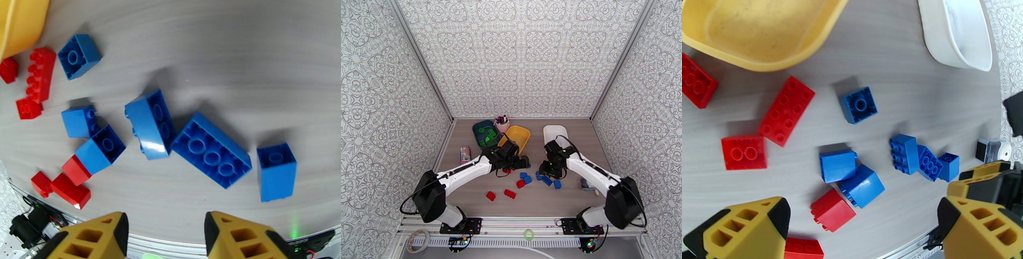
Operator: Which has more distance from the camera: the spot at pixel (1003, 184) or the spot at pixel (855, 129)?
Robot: That would be the spot at pixel (855, 129).
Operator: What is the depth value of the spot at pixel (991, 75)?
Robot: Estimated at 39.7 centimeters.
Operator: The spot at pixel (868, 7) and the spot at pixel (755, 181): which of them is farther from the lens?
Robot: The spot at pixel (868, 7) is further away.
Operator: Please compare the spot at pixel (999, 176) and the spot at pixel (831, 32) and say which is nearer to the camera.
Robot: The spot at pixel (999, 176), I think.
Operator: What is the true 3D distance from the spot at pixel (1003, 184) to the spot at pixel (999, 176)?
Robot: About 1.4 centimeters apart.
